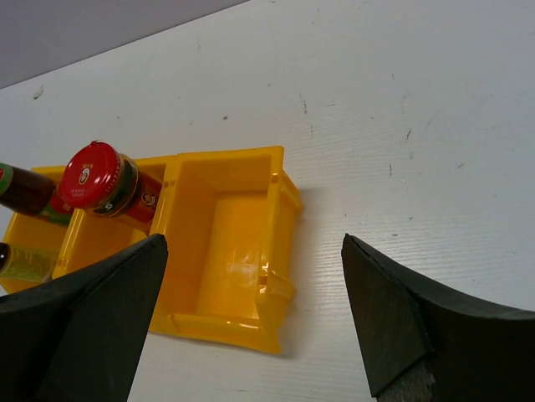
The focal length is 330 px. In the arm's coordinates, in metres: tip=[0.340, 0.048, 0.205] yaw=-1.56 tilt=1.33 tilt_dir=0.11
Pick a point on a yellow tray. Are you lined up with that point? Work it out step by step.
Yellow tray: at (229, 208)
Spot straight below the gripper: (335, 300)
Gap right in the image: about -0.116 m
Gap up in the image: about 0.109 m
Image right, in the arm's axes = (cos(yaw), sin(yaw)) = (cos(-1.56), sin(-1.56)) = (0.011, -1.000)
Image up, in the arm's axes = (-sin(yaw), cos(yaw)) = (1.000, 0.011)
Move = gap right * image right + gap up * image up = -0.116 * (0.011, -1.000) + 0.109 * (1.000, 0.011) = (0.108, 0.117) m
Target = tip + move = (0.340, 0.048) + (0.108, 0.117) = (0.448, 0.165) m
Distance to move = sqrt(0.108^2 + 0.117^2) = 0.159 m
Lined up (within 0.02 m)? 0.159 >= 0.02, so no
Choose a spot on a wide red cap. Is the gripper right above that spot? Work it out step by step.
Wide red cap: at (89, 177)
Spot straight below the gripper: (335, 300)
Gap right in the image: about -0.185 m
Gap up in the image: about 0.095 m
Image right, in the arm's axes = (cos(yaw), sin(yaw)) = (cos(-1.56), sin(-1.56)) = (0.011, -1.000)
Image up, in the arm's axes = (-sin(yaw), cos(yaw)) = (1.000, 0.011)
Move = gap right * image right + gap up * image up = -0.185 * (0.011, -1.000) + 0.095 * (1.000, 0.011) = (0.093, 0.186) m
Target = tip + move = (0.340, 0.048) + (0.093, 0.186) = (0.433, 0.234) m
Distance to move = sqrt(0.093^2 + 0.186^2) = 0.208 m
Lined up (within 0.02 m)? 0.208 >= 0.02, so no
